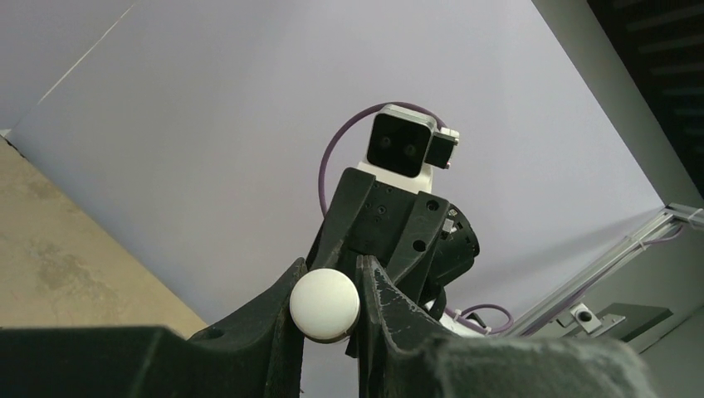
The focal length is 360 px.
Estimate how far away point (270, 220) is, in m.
0.758
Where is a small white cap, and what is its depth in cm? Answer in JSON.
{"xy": [324, 306], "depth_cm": 9.2}
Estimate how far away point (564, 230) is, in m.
0.782
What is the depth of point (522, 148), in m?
0.735
